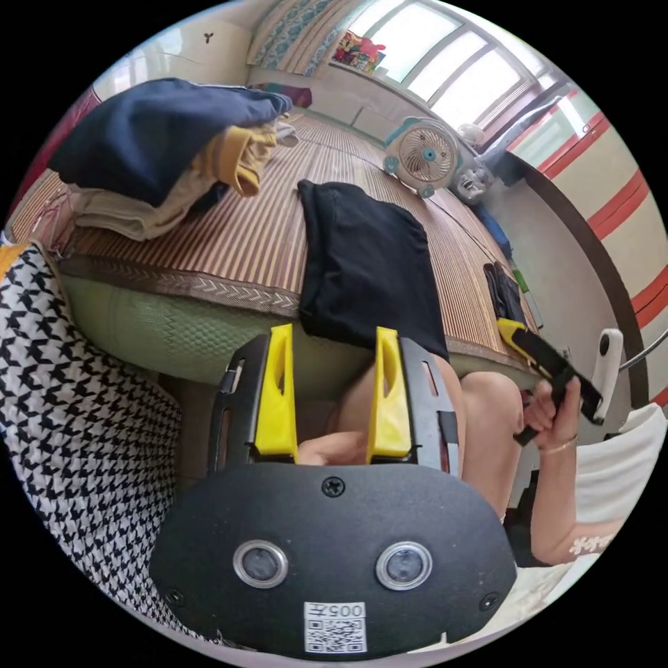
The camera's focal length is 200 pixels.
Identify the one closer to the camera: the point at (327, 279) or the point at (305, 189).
The nearer one is the point at (327, 279).

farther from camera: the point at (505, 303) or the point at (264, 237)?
It's the point at (505, 303).

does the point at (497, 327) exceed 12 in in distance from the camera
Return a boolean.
true

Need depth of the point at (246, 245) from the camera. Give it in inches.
9.7 in, roughly.

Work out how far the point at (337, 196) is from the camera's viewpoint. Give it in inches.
It's about 13.3 in away.

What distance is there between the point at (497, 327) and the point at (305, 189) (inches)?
roughly 28.0 in

